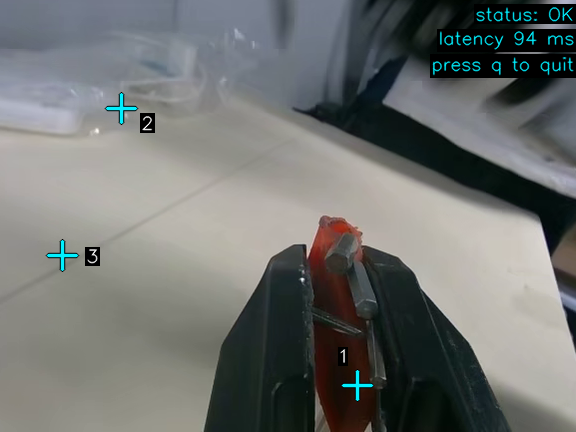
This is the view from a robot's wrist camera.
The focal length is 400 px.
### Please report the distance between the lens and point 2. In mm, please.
451 mm.

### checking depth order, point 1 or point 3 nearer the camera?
Point 1.

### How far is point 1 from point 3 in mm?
273 mm.

